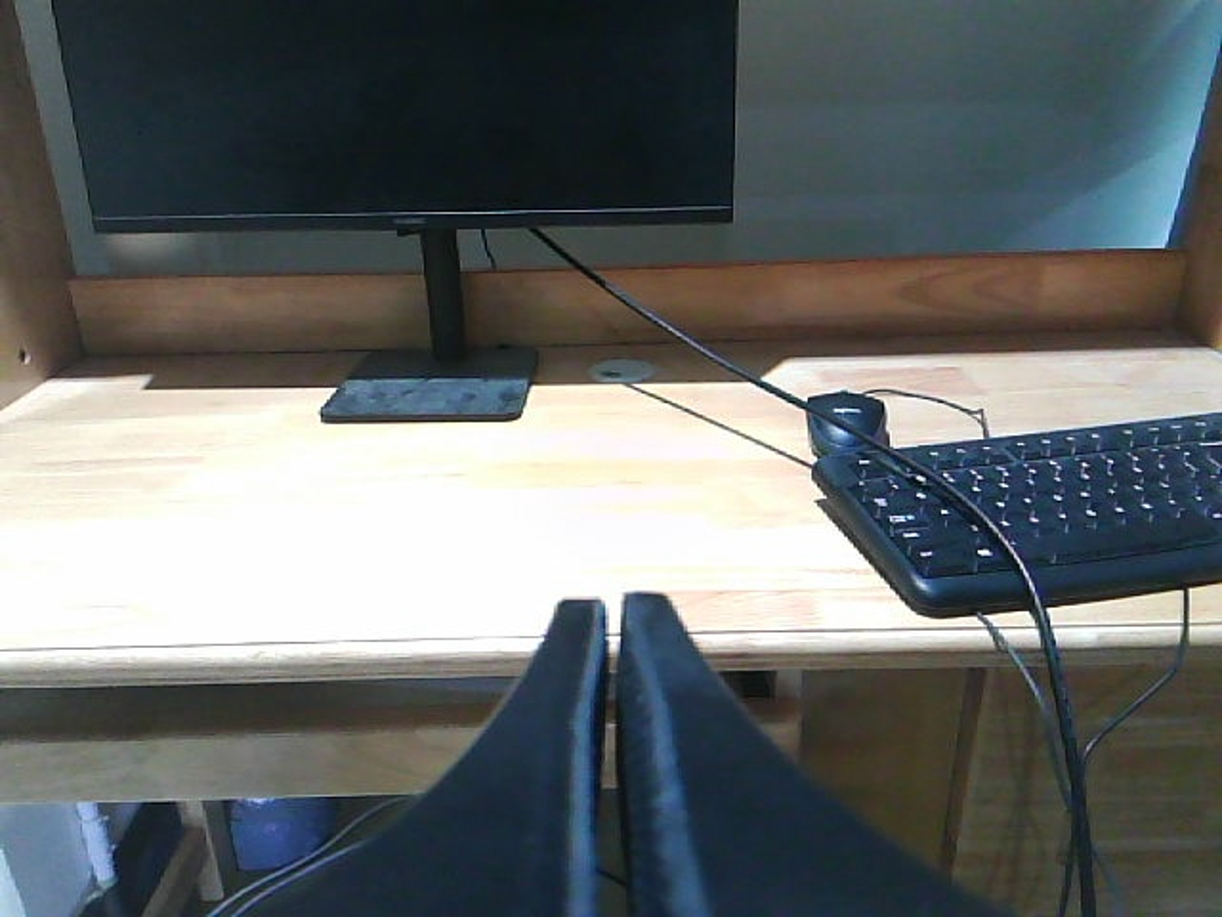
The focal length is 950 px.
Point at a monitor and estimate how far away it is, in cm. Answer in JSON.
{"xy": [392, 106], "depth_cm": 76.8}
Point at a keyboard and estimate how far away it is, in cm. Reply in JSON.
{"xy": [1051, 505], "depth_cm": 58.1}
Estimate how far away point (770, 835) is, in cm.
6.8
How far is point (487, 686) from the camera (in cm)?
55.2
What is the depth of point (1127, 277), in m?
0.983
